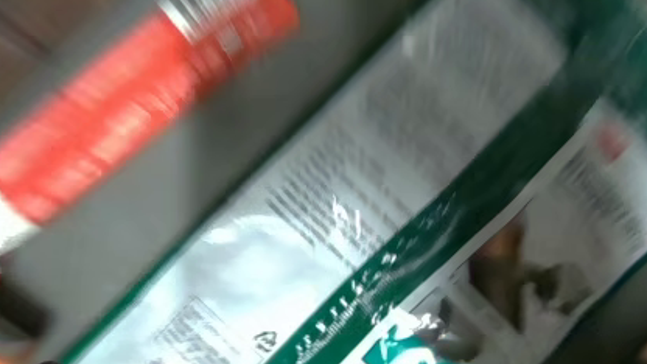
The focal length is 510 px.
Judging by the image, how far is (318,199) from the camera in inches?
7.06

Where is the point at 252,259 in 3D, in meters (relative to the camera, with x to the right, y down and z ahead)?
(-0.025, 0.028, 0.178)

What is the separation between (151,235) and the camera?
181mm

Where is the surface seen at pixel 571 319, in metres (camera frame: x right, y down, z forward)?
(0.095, 0.053, 0.194)

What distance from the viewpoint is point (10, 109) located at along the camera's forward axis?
16.5 centimetres

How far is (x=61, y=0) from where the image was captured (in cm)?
15.0

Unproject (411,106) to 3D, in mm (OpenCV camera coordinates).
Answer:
(31, -27, 184)

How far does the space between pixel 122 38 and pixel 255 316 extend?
107 millimetres

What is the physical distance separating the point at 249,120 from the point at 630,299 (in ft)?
0.542

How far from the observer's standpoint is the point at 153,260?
0.181m

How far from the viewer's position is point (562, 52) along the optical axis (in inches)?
7.54

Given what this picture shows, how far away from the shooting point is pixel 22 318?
0.173 metres

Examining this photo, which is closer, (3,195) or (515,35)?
(3,195)

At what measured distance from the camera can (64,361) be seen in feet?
0.565

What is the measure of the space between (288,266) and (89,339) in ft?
0.249

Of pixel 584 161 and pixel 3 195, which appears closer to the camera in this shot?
pixel 3 195

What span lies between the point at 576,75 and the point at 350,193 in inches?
3.72

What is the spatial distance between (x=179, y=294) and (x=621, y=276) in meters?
0.168

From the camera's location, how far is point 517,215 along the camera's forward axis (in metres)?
0.183

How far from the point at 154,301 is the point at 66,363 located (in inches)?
1.53
